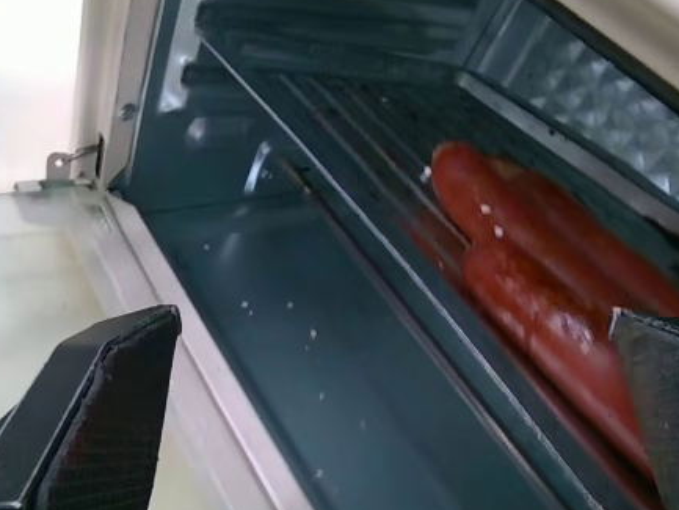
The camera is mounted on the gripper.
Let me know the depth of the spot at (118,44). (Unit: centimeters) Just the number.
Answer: 21
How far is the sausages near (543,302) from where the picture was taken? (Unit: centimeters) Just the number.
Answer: 15
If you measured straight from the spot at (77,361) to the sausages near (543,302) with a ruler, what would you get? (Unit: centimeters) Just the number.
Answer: 11
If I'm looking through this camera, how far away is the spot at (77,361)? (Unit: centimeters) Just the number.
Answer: 7
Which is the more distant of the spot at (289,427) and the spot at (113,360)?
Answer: spot at (289,427)
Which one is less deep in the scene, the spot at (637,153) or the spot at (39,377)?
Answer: spot at (39,377)
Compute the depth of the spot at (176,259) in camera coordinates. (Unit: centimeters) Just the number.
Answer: 25
